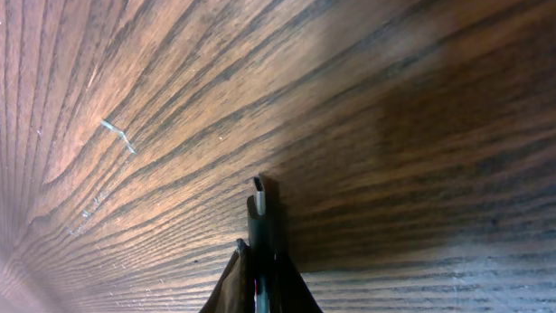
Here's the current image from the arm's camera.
range to the point at x=325, y=215: 79 millimetres
distance camera to the point at x=152, y=128: 95 millimetres
the point at x=202, y=186 depth estimate: 98 millimetres
Distance (the point at x=325, y=215, the point at x=336, y=269): 20 millimetres
true distance the point at x=152, y=128 to the point at x=203, y=174: 23 millimetres
depth of the point at x=177, y=151: 95 millimetres
the point at x=212, y=168 depth: 91 millimetres
